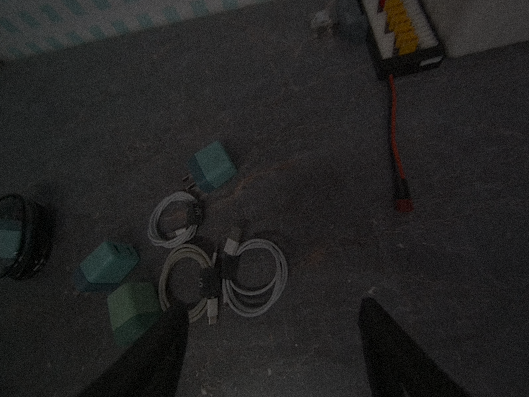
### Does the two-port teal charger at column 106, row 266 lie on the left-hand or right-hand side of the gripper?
Left

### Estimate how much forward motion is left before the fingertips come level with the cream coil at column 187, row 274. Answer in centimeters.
Approx. 11.7cm

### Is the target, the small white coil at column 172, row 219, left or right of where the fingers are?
Left

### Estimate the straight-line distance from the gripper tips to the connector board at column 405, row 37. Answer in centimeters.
Approx. 30.0cm

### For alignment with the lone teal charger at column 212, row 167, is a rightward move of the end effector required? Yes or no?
No

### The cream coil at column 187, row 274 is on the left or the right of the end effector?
Left

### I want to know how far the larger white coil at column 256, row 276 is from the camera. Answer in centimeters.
Approx. 22.7cm

